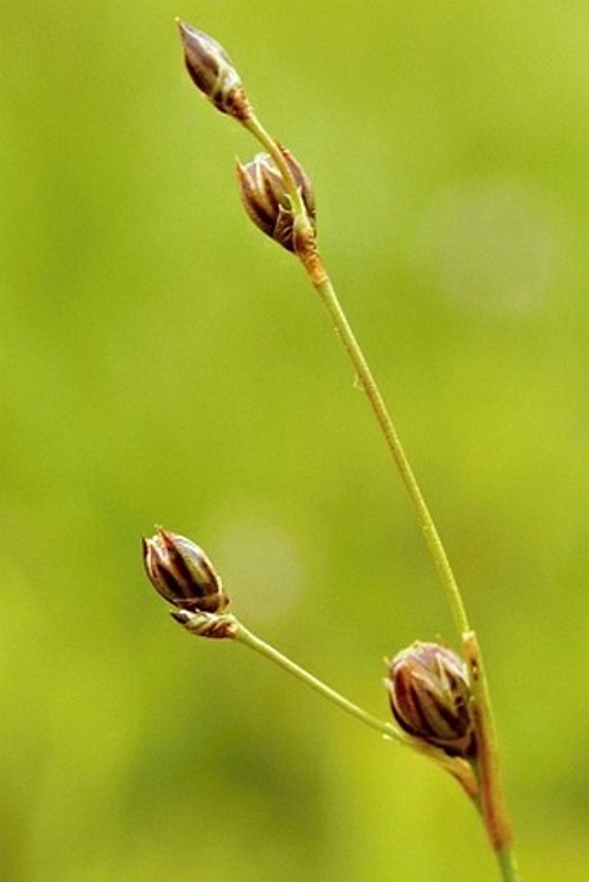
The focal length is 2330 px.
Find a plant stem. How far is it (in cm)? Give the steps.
Pixel: (427, 525)
Edges: (255, 120), (515, 879)
Apparent size = √((515 - 255)² + (879 - 120)²) = 802 px
Real size ≈ 1.8 cm
Depth = focal length × real size / apparent size = 2330 × 1.8 / 802 = 5.2 cm
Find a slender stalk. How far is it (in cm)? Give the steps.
Pixel: (369, 385)
Edges: (255, 120), (468, 629)
Apparent size = √((468 - 255)² + (629 - 120)²) = 552 px
Real size ≈ 1.2 cm
Depth = focal length × real size / apparent size = 2330 × 1.2 / 552 = 5.1 cm
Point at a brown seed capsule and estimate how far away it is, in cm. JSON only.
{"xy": [433, 697], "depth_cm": 5.3}
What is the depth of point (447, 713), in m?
0.053
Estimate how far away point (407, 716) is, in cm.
5.3
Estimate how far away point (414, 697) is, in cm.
5.3
